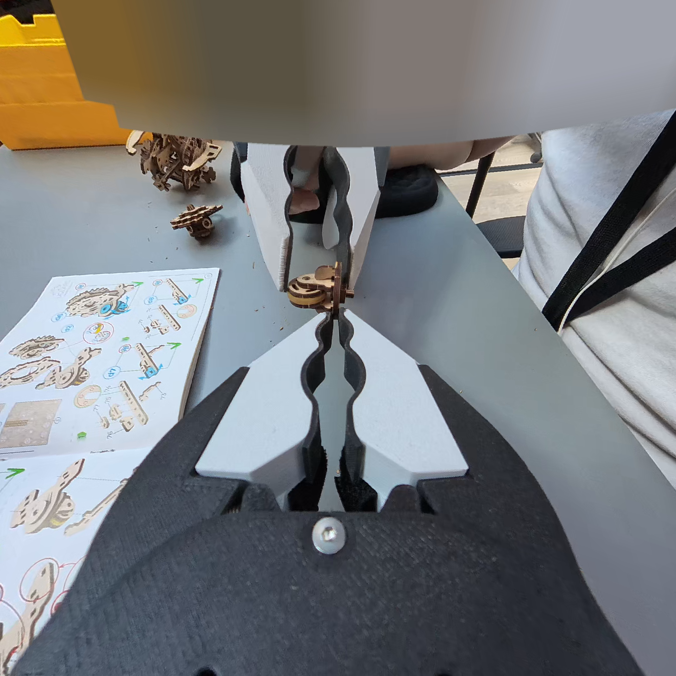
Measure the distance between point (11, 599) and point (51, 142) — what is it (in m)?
0.53

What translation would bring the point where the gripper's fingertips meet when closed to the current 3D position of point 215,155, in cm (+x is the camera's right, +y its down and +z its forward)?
(-13.2, -18.4, 15.6)

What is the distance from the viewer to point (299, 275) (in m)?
0.25

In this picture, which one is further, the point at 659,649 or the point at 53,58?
the point at 53,58

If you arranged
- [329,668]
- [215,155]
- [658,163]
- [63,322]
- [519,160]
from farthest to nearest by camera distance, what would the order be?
[519,160], [215,155], [63,322], [658,163], [329,668]

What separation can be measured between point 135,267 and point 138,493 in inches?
10.21

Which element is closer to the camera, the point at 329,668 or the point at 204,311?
the point at 329,668

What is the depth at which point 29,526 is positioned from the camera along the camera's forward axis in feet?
0.44

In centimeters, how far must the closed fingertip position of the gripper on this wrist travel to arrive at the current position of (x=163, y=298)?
16.4

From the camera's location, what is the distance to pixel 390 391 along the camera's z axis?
0.09 m

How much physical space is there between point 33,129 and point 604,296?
25.79 inches

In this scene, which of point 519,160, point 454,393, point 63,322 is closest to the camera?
point 454,393

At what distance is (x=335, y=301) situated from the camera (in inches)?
5.57

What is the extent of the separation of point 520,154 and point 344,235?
2.61 metres

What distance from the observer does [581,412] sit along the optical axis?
6.98 inches

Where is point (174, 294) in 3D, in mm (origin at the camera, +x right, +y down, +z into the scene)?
(-135, -36, 235)

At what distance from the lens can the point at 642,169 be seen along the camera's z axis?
14.9 centimetres

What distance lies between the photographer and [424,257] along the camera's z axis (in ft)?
0.86

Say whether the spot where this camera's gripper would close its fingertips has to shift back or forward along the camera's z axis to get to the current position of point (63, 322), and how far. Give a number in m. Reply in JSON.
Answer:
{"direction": "forward", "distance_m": 0.064}

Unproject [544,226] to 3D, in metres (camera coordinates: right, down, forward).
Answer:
(0.166, -0.089, 0.228)

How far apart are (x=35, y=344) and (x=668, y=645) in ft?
1.26

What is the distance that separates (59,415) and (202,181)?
11.64 inches

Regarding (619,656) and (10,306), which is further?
(10,306)

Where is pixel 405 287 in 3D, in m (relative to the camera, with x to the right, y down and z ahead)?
(0.057, -0.043, 0.242)

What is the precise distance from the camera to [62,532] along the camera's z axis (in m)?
0.13

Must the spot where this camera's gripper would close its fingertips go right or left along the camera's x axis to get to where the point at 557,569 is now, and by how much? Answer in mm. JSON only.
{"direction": "right", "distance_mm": 39}

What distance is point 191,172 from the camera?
0.30 m
